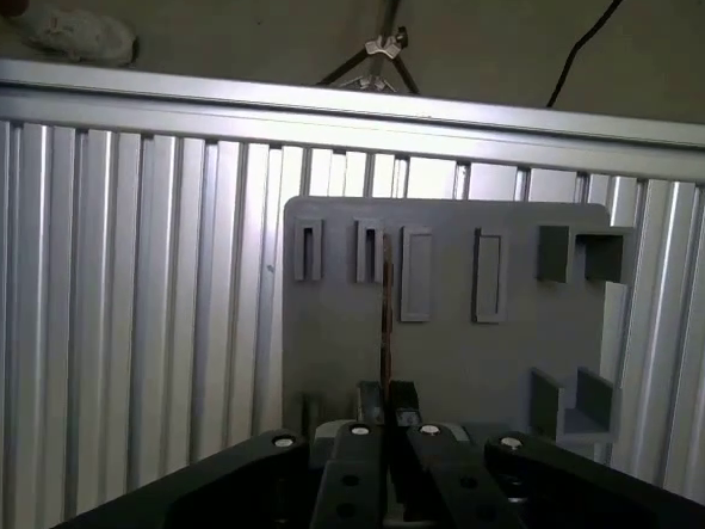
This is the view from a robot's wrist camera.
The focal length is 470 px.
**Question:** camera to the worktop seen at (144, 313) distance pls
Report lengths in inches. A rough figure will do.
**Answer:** 12

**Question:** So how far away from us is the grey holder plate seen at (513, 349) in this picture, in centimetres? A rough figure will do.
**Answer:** 30

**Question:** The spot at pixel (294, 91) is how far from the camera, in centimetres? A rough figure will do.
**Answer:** 29

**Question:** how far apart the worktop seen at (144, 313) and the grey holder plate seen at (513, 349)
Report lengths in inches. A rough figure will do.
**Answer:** 9

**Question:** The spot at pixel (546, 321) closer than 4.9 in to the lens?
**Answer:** No

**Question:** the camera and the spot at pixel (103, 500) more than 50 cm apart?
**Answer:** No

